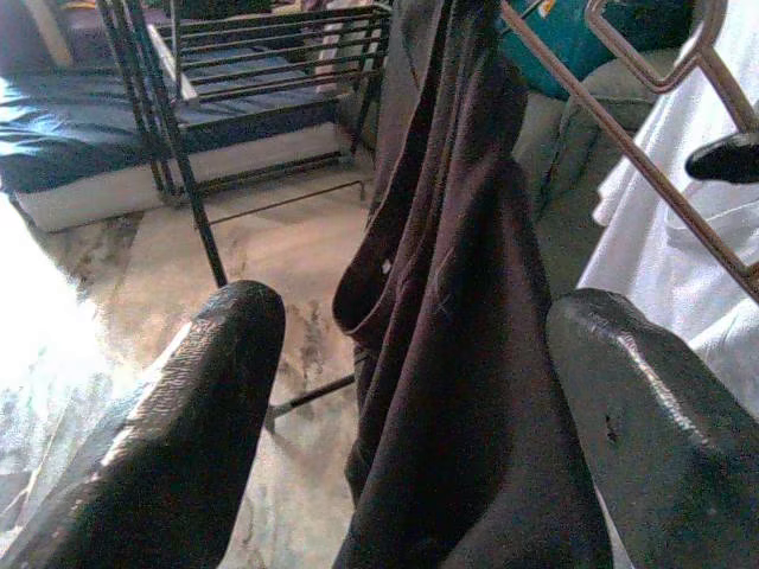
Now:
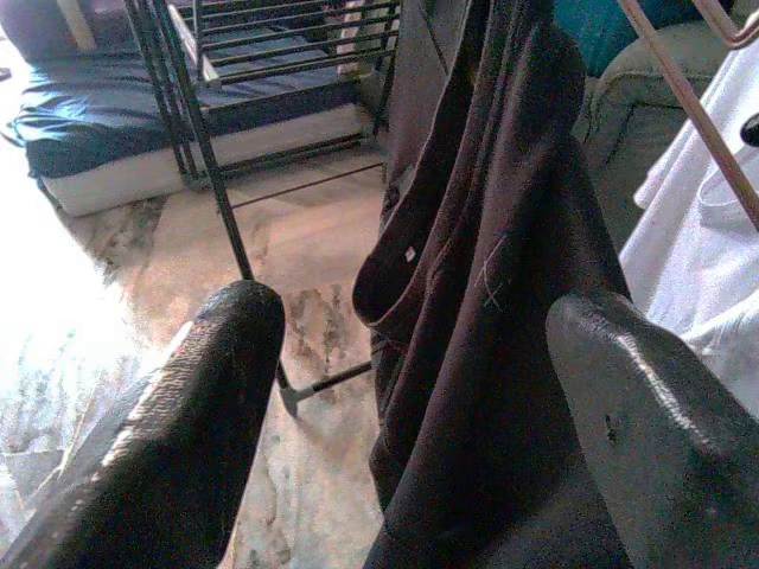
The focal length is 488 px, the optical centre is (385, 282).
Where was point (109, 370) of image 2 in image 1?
[81, 388]
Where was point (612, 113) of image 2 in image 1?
[579, 134]
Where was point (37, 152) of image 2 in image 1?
[9, 167]
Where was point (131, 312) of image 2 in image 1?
[104, 329]
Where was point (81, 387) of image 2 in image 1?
[51, 406]
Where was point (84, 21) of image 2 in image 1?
[62, 37]
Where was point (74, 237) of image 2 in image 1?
[46, 253]
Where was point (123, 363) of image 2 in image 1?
[96, 381]
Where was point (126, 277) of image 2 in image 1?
[100, 294]
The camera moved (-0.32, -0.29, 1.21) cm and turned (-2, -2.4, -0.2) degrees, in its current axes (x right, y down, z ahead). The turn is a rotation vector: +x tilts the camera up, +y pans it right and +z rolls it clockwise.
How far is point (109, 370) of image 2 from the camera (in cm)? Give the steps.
Same point in image 1: (81, 388)
Lens distortion: small
Without the rotation = (81, 388) rotated by (2, 2.4, 0.2) degrees = (110, 367)
Disparity in y = 367 − 370 = -3 px, too small to triangulate
Depth ≈ 93.7 cm
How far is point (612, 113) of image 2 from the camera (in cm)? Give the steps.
Same point in image 1: (579, 134)
Lens distortion: small
Without the rotation = (579, 134) rotated by (2, 2.4, 0.2) degrees = (606, 113)
Disparity in x = 606 − 612 = -6 px, too small to triangulate
Depth ≈ 83.7 cm
